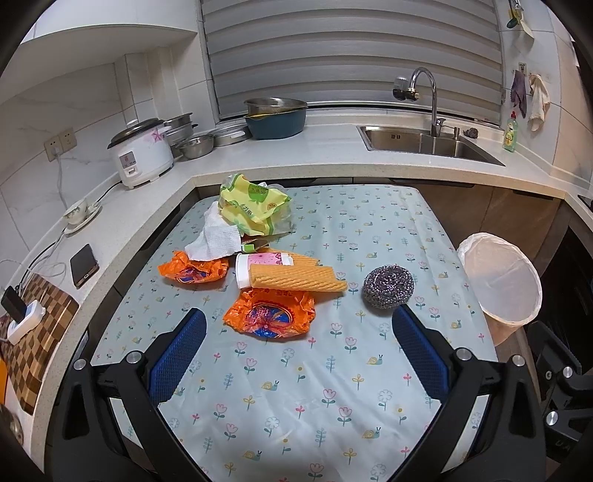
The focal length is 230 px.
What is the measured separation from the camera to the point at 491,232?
646 millimetres

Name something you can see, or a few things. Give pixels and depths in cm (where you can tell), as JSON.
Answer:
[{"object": "cutting board", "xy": [33, 334]}, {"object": "yellow-green plastic bag", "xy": [252, 208], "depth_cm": 45.1}, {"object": "orange ribbed cloth", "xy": [297, 280], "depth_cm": 29.4}, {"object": "rice cooker", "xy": [143, 150], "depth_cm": 63.4}, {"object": "sink", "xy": [426, 143], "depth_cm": 90.5}, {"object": "floral tablecloth", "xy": [334, 389], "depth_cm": 22.9}]

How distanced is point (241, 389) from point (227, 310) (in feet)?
0.406

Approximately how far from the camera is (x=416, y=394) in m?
0.201

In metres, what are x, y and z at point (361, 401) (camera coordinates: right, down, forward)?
(0.075, 0.188, 0.210)

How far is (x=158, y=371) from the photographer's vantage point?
63 millimetres

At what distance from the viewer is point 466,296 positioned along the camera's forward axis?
28.9 cm

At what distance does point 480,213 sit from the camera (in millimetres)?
609

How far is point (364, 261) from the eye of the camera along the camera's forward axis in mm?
390

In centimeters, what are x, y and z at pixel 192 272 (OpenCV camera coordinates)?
(-20.5, 6.2, 41.1)

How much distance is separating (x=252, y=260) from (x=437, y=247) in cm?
34.6

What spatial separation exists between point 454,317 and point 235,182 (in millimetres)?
491

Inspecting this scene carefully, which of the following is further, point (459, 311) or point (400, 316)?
point (459, 311)

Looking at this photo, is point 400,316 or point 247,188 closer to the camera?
point 400,316

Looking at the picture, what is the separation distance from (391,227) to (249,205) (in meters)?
0.297

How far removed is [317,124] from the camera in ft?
3.396

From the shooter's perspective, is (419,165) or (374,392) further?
(419,165)

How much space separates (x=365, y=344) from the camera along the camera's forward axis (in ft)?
0.885
